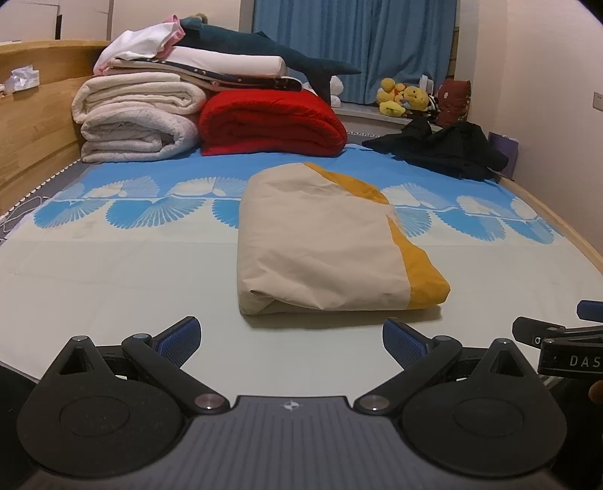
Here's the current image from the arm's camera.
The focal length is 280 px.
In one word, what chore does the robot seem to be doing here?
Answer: Tidying
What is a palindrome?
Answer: A palindrome is a word or phrase that reads the same forwards and backwards.
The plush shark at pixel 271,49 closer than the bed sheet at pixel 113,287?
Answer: no
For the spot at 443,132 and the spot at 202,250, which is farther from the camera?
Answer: the spot at 443,132
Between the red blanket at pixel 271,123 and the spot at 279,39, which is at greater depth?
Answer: the spot at 279,39
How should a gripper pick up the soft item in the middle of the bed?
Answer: Pinch an edge and lift gently.
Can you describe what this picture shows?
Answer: A gripper faces a beige and yellow cloth item lying on a bed, with folded bedding, plush toys and a blue curtain behind it.
